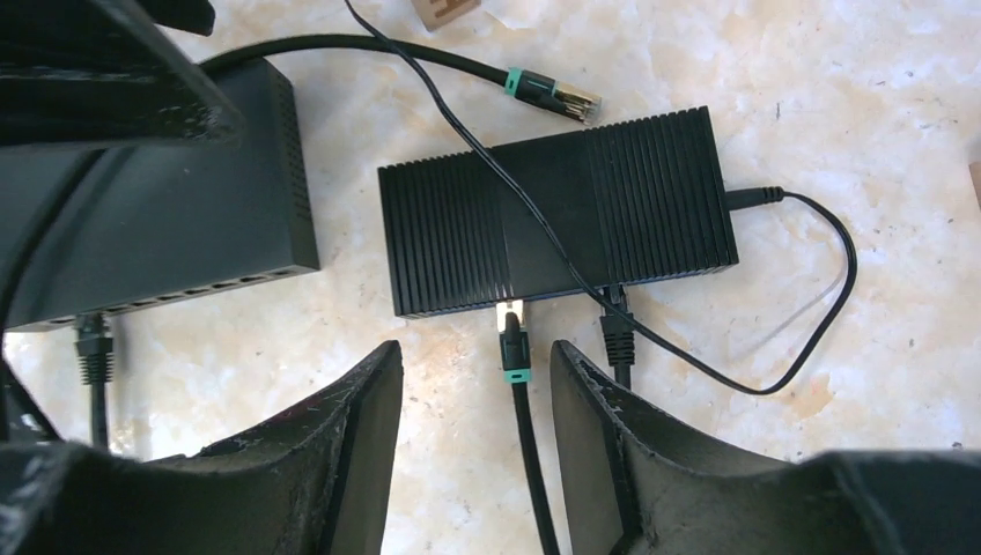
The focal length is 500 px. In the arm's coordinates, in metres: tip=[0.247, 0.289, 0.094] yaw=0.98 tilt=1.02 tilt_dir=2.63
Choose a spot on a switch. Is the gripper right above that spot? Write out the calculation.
Switch: pixel (555, 220)
Spot straight below the gripper: (499, 351)
Error right in the picture ≈ 0.025 m
Error up in the picture ≈ 0.053 m
Picture right, in the arm's axes = (cos(yaw), sin(yaw)) = (cos(0.98), sin(0.98)) = (0.557, 0.830)
Picture up, in the arm's axes = (-sin(yaw), cos(yaw)) = (-0.830, 0.557)
Move = error right × picture right + error up × picture up = 0.025 × (0.557, 0.830) + 0.053 × (-0.830, 0.557) = (-0.030, 0.050) m
New position = tip + move = (0.247, 0.289) + (-0.030, 0.050) = (0.217, 0.339) m
Length of the move = √((-0.030)² + 0.050²) = 0.058 m
Lined up (within 0.02 m)? 0.058 ≥ 0.02, so no
